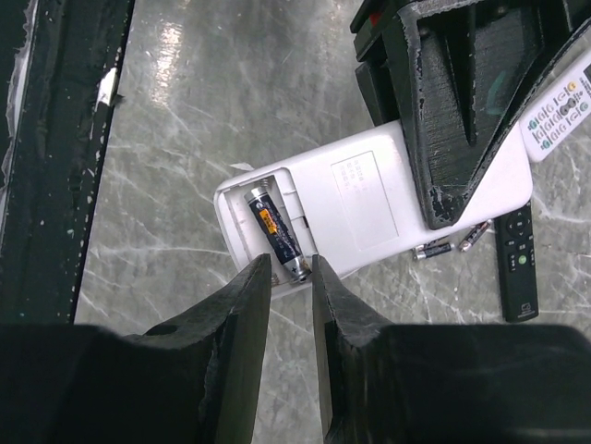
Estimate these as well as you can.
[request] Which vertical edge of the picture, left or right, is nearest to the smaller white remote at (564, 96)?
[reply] Right
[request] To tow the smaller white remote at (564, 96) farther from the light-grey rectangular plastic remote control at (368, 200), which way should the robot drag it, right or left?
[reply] Right
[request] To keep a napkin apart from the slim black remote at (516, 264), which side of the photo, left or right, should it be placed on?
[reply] Left
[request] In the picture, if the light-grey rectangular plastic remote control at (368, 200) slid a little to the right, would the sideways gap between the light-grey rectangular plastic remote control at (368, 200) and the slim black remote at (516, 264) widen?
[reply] No
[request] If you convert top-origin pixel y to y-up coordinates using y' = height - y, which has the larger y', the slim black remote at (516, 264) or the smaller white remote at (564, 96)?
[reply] The smaller white remote
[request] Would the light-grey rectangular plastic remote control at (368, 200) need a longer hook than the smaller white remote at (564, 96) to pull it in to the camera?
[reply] No
